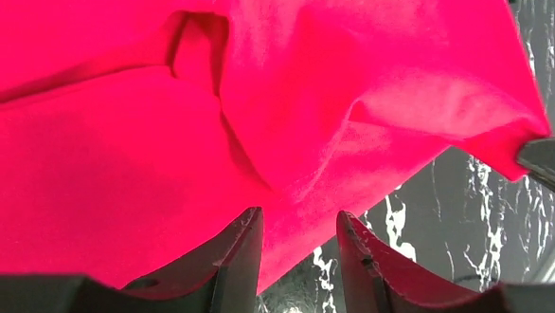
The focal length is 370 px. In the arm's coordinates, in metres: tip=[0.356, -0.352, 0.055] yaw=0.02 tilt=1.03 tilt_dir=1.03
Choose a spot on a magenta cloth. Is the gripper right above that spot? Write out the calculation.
Magenta cloth: at (187, 85)
Where the gripper would land: (249, 212)
Gap right in the image ≈ -0.033 m
Gap up in the image ≈ 0.055 m
Image right, in the arm's axes = (cos(yaw), sin(yaw)) = (cos(0.02), sin(0.02)) = (1.000, 0.020)
Image up, in the arm's axes = (-sin(yaw), cos(yaw)) = (-0.020, 1.000)
Move = gap right × image right + gap up × image up = -0.033 × (1.000, 0.020) + 0.055 × (-0.020, 1.000) = (-0.034, 0.054) m
New position = tip + move = (0.356, -0.352) + (-0.034, 0.054) = (0.322, -0.298) m
Distance to move = √((-0.034)² + 0.054²) = 0.064 m
Lined up (within 0.02 m)? 0.064 ≥ 0.02, so no
